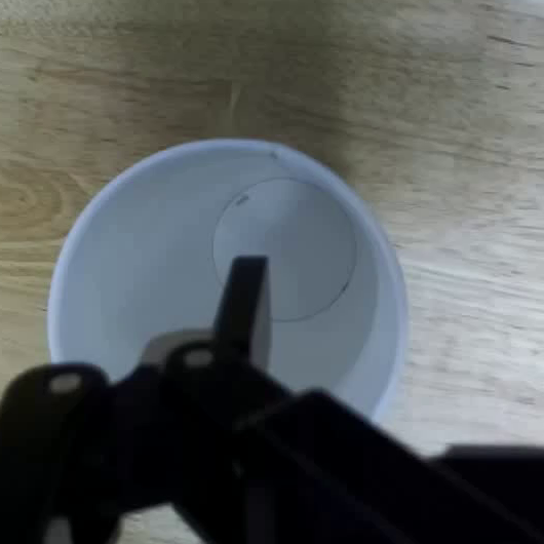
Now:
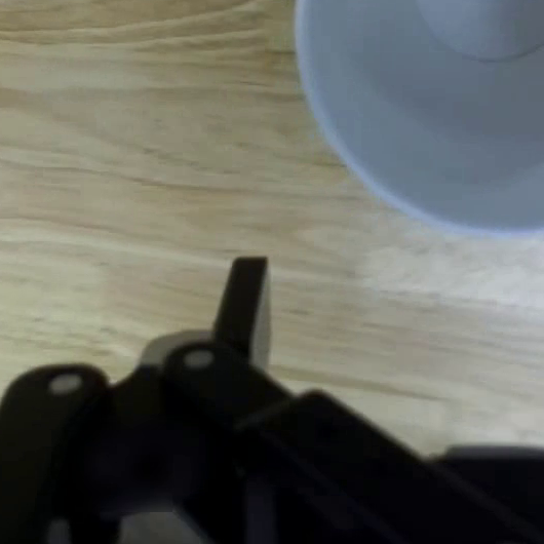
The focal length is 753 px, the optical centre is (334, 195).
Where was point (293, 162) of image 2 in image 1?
hidden
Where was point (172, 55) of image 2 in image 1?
out of view
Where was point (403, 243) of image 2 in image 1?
hidden
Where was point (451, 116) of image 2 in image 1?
hidden
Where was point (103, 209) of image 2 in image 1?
out of view
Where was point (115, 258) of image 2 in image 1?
out of view
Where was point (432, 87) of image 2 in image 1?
hidden
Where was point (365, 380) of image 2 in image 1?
out of view
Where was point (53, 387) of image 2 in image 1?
on the gripper
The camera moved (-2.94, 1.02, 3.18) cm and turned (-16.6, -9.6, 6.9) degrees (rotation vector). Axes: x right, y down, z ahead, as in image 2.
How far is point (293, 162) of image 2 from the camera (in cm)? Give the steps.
Same point in image 1: hidden, so can't triangulate
Depth by eye ~ 31.8 cm
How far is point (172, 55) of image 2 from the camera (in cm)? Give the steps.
Same point in image 1: out of view, so can't triangulate
Depth by eye ~ 31.0 cm
